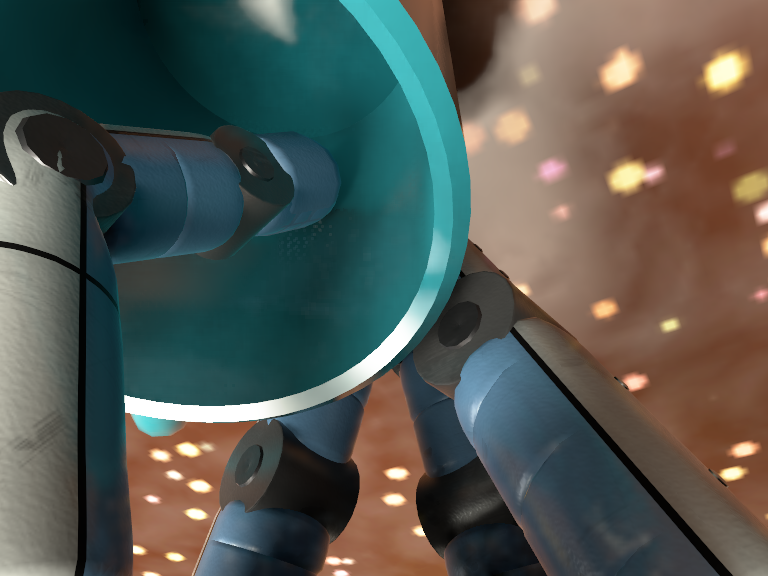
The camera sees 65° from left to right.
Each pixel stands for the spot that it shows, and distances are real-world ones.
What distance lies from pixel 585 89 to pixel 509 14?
0.027 meters

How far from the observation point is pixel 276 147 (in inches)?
4.07

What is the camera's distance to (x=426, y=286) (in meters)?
0.074

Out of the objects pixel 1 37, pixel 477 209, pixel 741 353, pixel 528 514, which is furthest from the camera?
pixel 741 353

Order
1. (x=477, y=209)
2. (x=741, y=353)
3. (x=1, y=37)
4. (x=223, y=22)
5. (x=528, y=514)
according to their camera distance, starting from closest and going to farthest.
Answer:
(x=528, y=514)
(x=1, y=37)
(x=223, y=22)
(x=477, y=209)
(x=741, y=353)

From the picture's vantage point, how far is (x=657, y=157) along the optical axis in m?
0.161

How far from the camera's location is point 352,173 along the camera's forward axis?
132 millimetres

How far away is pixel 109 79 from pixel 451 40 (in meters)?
0.077

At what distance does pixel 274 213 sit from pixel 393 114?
0.050 m

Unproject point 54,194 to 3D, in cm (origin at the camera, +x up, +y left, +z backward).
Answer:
(1.0, 3.4, -6.2)

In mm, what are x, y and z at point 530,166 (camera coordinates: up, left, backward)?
(33, -40, -165)

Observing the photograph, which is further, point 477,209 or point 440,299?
point 477,209

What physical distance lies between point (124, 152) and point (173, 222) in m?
0.011

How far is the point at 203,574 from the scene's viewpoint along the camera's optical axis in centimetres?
9.4

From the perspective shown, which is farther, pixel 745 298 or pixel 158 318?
pixel 745 298

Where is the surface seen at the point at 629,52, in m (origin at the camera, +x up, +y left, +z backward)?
(0.056, -0.059, -0.144)

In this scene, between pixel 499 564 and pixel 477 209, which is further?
pixel 477 209

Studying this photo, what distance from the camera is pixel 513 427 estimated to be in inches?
2.55

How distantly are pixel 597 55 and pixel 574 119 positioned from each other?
16mm

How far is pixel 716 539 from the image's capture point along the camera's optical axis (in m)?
0.046

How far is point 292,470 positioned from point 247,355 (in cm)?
2.0

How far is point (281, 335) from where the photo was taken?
0.330 ft

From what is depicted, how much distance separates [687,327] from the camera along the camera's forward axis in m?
0.199
